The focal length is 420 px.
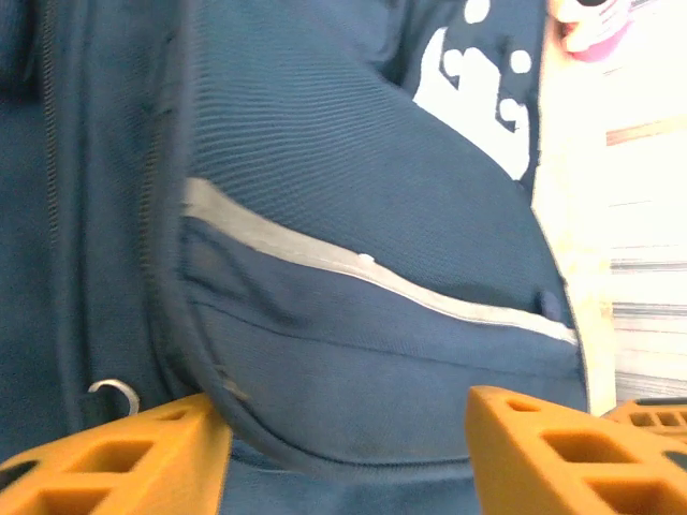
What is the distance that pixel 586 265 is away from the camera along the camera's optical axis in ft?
1.930

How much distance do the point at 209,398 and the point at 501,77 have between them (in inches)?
10.18

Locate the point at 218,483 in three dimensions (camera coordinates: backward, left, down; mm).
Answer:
(-89, 26, 49)

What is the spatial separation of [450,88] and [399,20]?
0.145 ft

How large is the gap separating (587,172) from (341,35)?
0.558 meters

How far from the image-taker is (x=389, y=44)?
0.682ft

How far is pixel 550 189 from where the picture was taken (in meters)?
0.513

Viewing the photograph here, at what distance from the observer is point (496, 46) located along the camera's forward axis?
256 mm

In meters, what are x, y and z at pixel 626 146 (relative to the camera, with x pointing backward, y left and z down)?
(-0.708, -0.491, -0.185)

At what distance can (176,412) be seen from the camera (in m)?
0.081

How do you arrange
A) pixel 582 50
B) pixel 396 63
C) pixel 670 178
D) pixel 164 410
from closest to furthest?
pixel 164 410 → pixel 396 63 → pixel 582 50 → pixel 670 178

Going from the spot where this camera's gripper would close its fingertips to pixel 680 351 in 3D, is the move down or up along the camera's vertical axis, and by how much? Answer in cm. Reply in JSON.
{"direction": "down", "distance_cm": 11.6}

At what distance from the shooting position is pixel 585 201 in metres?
0.595

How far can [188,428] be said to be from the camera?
7.5 centimetres

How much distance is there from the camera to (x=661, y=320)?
65.9cm

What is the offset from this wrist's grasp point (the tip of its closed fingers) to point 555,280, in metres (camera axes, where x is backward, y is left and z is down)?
(-0.163, -0.132, -0.018)

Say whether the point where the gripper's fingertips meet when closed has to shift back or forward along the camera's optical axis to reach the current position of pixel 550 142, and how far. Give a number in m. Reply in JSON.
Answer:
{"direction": "forward", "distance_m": 0.425}

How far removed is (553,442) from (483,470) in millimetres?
18

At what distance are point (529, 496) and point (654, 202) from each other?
0.791m

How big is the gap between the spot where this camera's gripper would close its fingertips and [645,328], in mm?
770

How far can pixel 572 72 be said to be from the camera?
58.2 cm

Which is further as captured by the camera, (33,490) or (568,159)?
(568,159)

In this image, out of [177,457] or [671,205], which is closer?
[177,457]

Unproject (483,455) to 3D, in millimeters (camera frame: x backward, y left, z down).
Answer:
(-83, -29, 40)

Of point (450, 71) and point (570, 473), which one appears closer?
point (570, 473)

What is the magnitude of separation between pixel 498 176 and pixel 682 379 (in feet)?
2.110

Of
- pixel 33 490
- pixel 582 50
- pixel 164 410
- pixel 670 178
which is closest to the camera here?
pixel 33 490
